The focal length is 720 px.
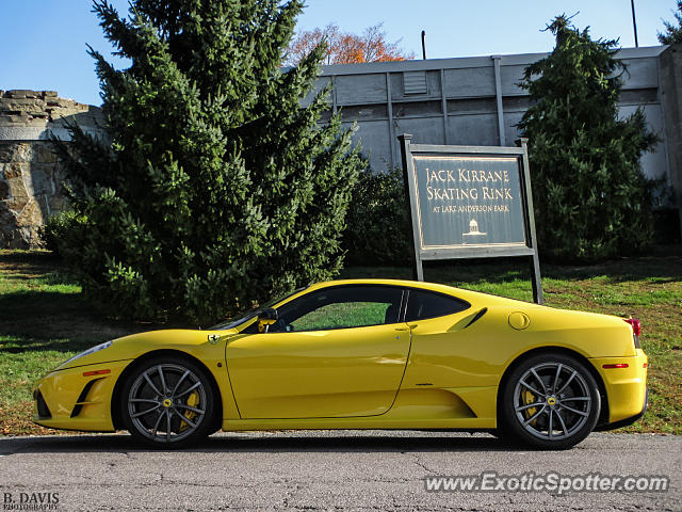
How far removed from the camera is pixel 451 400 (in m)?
5.48

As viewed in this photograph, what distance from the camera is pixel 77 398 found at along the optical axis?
556 cm

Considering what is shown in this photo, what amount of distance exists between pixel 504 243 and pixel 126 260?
20.2ft

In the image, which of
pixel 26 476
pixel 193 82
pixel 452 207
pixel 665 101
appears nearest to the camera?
pixel 26 476

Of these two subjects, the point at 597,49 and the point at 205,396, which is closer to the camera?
the point at 205,396

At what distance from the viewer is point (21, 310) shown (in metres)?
13.3

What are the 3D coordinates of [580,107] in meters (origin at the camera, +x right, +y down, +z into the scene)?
(6.10, -3.79, 18.44)

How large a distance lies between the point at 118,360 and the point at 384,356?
2.05 meters

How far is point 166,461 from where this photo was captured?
5055 millimetres

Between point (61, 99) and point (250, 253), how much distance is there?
1151 cm

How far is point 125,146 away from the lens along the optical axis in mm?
12352

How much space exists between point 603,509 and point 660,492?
564mm

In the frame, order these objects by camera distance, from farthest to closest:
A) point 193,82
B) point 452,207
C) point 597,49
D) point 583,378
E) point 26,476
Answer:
point 597,49, point 193,82, point 452,207, point 583,378, point 26,476

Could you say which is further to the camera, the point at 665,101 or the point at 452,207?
the point at 665,101

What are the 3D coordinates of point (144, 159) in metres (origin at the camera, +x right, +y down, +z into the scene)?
(-3.26, -1.60, 11.97)

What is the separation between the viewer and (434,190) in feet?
34.2

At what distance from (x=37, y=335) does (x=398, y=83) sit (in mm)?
18467

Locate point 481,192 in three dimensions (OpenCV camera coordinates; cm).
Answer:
(210, -95, 1080)

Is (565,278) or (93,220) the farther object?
(565,278)

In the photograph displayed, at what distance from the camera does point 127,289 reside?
37.8ft

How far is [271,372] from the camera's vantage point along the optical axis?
5473 millimetres

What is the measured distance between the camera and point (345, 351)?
550 cm

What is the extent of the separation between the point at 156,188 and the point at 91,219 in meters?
1.33
